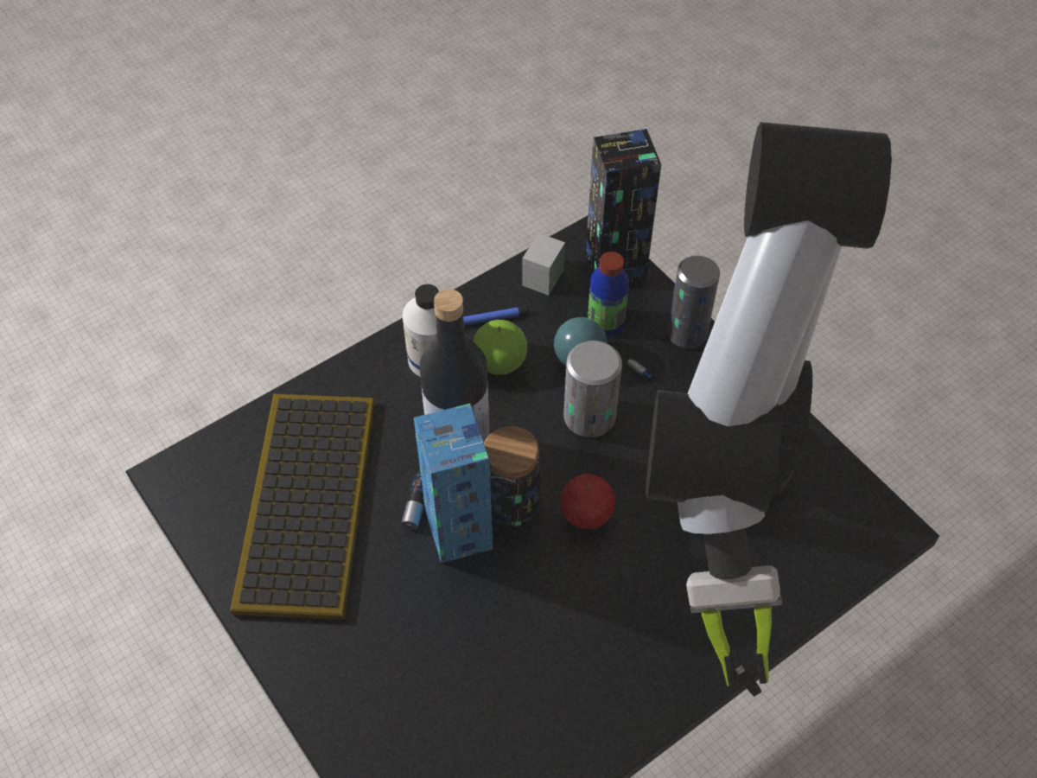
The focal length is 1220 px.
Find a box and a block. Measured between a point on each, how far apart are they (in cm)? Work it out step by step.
Box: at (623, 200), depth: about 154.2 cm
Block: at (543, 264), depth: about 162.4 cm
Offset across the image: about 12.4 cm
Depth offset = 162.4 - 154.2 = 8.2 cm
Total distance = sqrt(offset across the image^2 + depth offset^2) = sqrt(12.4^2 + 8.2^2) = 14.9 cm
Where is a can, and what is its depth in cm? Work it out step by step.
Location: (592, 388)
Edge pixels: (565, 386), (618, 391)
Size in pixels = sqrt((618 - 565)^2 + (391 - 386)^2) = 53 px
Physical size: about 6.3 cm
Distance from the camera = focal length * physical size / size in pixels = 1220 * 6.3 / 53 = 145.0 cm
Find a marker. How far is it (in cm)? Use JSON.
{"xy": [495, 315], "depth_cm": 163.2}
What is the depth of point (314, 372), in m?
1.592
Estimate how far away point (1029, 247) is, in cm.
282.7
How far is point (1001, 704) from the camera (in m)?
2.199
